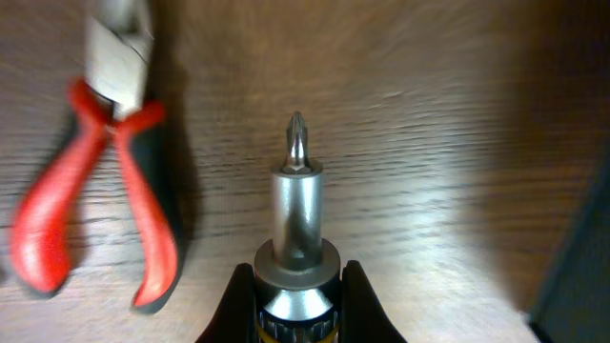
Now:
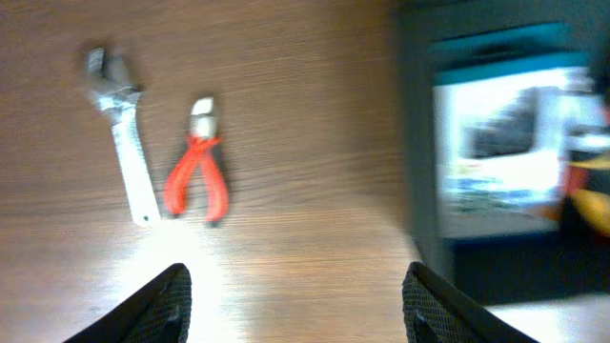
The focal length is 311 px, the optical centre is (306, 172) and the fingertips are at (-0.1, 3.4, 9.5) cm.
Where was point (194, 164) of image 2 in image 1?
[93, 171]
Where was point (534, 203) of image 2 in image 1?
out of view
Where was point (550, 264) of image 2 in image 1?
out of view
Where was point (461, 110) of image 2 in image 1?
out of view
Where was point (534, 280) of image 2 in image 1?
out of view
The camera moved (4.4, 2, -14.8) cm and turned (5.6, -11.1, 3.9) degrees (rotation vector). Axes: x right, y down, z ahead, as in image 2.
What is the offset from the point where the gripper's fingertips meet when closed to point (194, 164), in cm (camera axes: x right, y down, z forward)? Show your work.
In image 1: (93, 171)
Lens distortion: small
Corrected for the turn = (93, 171) rotated by (-5.6, 11.1, -3.9) degrees = (172, 211)
Parallax in y = 211 - 164 = 47 px
Pixels from centre = 211 - 172 = 39 px
Depth = (focal length · move down - pixels from centre · move ahead) / parallax = (311 · 2 - 39 · (-14.8)) / 47 = (622 - (-577.2)) / 47 = 1199.2 / 47 = 25.5 cm
Right of the camera = (x - centre x) · depth / focal length = (194 - 306) · 25.5 / 311 = -9.2 cm
Down from the camera = (y - centre y) · depth / focal length = (164 - 172) · 25.5 / 311 = -0.7 cm
Offset = (right, down, depth) - fingertips = (-9.2, -0.7, 25.5) - (-0.1, 3.4, 9.5) = (-9.1, -4.1, 16.0) cm
Would the fingertips close on that exact spot? no
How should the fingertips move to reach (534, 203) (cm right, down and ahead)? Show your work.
In image 1: out of view, so can't triangulate
Depth ≈ 22.0 cm
Right of the camera ≈ 16.4 cm
Down from the camera ≈ 2.2 cm
Offset = (right, down, depth) - fingertips = (16.4, 2.2, 22.0) - (-0.1, 3.4, 9.5) = (16.5, -1.2, 12.5) cm
Would the fingertips close on that exact spot? no
